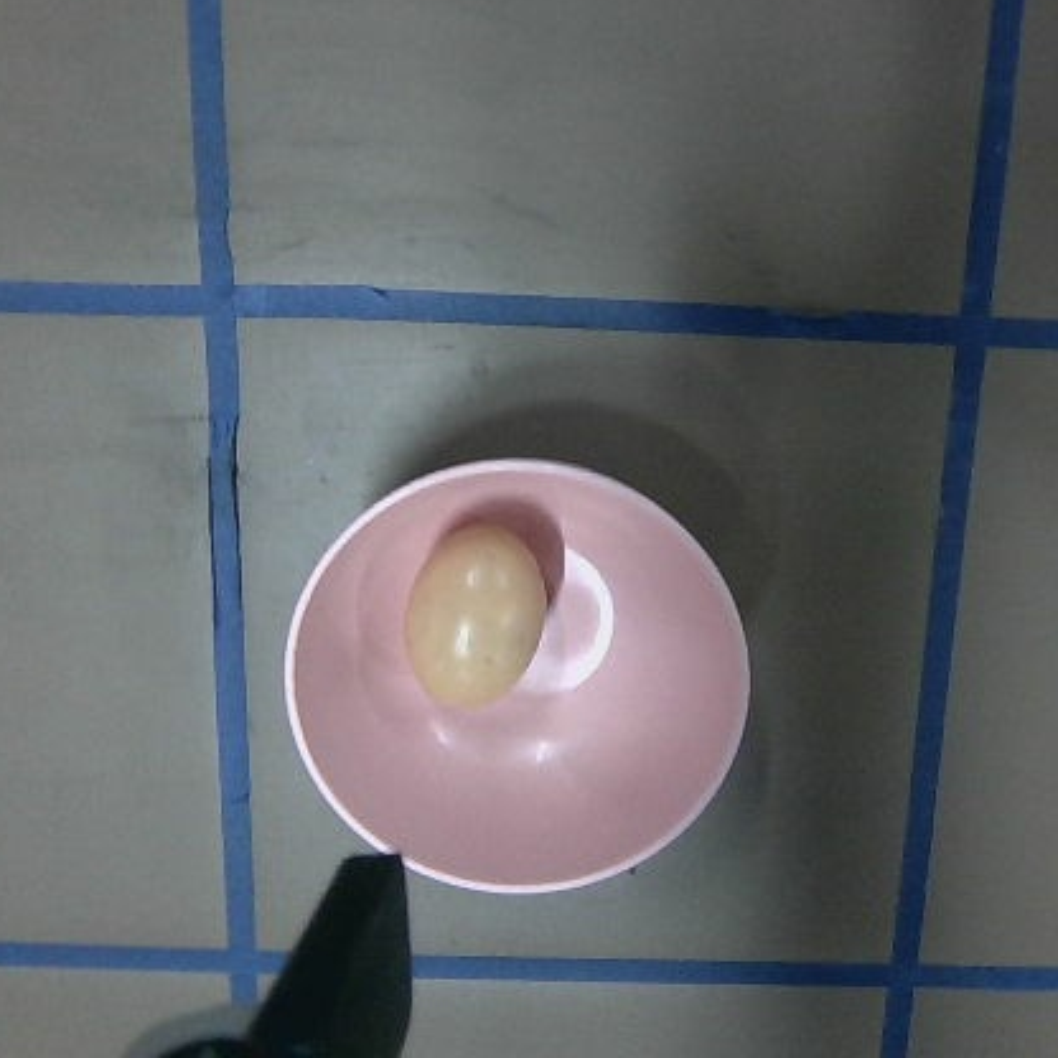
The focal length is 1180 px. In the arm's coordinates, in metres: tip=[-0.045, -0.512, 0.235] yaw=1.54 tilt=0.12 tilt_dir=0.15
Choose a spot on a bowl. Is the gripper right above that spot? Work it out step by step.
Bowl: pixel (560, 784)
Spot straight below the gripper: (687, 470)
Error right in the picture ≈ -0.043 m
Error up in the picture ≈ -0.098 m
Picture right, in the arm's axes = (cos(yaw), sin(yaw)) = (cos(1.54), sin(1.54)) = (0.031, 1.000)
Picture up, in the arm's axes = (-sin(yaw), cos(yaw)) = (-1.000, 0.031)
Move = error right · picture right + error up · picture up = -0.043 · (0.031, 1.000) + (-0.098) · (-1.000, 0.031) = (0.097, -0.046) m
Goal = tip + move = (-0.045, -0.512) + (0.097, -0.046) = (0.052, -0.558) m
Distance to move = √(0.097² + (-0.046)²) = 0.107 m
Lined up (within 0.02 m)? 0.107 ≥ 0.02, so no
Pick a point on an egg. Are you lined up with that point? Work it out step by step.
Egg: pixel (474, 614)
Spot straight below the gripper: (687, 470)
Error right in the picture ≈ -0.066 m
Error up in the picture ≈ -0.033 m
Picture right, in the arm's axes = (cos(yaw), sin(yaw)) = (cos(1.54), sin(1.54)) = (0.031, 1.000)
Picture up, in the arm's axes = (-sin(yaw), cos(yaw)) = (-1.000, 0.031)
Move = error right · picture right + error up · picture up = -0.066 · (0.031, 1.000) + (-0.033) · (-1.000, 0.031) = (0.031, -0.067) m
Goal = tip + move = (-0.045, -0.512) + (0.031, -0.067) = (-0.014, -0.579) m
Distance to move = √(0.031² + (-0.067)²) = 0.074 m
Lined up (within 0.02 m)? 0.074 ≥ 0.02, so no
